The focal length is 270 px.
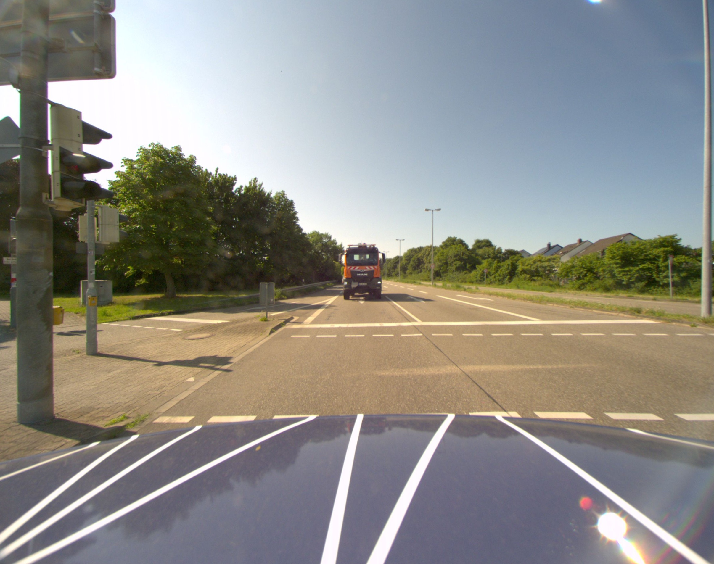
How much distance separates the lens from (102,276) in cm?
2391

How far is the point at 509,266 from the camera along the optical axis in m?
42.5

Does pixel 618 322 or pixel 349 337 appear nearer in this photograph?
pixel 349 337

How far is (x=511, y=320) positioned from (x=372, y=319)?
480 centimetres

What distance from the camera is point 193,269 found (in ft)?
58.0

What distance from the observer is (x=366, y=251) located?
669 inches

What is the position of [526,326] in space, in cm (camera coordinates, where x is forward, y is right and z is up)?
(811, 514, -134)

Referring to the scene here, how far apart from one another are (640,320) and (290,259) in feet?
89.9

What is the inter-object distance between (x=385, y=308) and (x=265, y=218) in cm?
2094

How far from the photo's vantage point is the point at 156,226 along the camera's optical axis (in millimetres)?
15735

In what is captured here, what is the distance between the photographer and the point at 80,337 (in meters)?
8.33

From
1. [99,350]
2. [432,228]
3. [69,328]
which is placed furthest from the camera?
[432,228]

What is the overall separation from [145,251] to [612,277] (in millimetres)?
36704

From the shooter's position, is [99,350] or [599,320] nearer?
[99,350]

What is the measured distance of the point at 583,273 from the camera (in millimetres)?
28089

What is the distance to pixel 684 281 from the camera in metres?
21.1

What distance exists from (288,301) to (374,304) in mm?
6941

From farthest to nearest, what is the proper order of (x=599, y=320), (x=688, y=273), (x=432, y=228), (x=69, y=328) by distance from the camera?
1. (x=432, y=228)
2. (x=688, y=273)
3. (x=69, y=328)
4. (x=599, y=320)

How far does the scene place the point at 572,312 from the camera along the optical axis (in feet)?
34.5

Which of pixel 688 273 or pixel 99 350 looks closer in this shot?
pixel 99 350

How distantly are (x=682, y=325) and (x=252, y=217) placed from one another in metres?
28.5

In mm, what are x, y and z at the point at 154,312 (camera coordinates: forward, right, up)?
(12368, -9158, -1398)

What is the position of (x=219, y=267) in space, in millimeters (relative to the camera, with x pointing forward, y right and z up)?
(24941, -12624, 1353)
